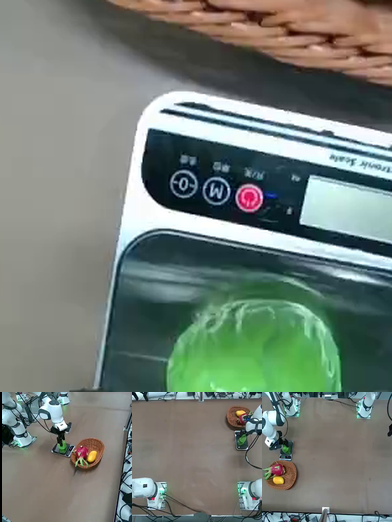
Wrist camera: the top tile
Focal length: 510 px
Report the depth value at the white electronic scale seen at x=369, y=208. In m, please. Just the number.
0.209
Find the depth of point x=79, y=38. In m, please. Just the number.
0.246
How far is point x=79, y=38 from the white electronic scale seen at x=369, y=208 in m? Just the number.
0.151
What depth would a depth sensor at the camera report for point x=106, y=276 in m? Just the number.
0.247
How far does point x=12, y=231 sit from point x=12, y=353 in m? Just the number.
0.060
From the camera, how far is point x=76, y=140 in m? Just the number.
0.247
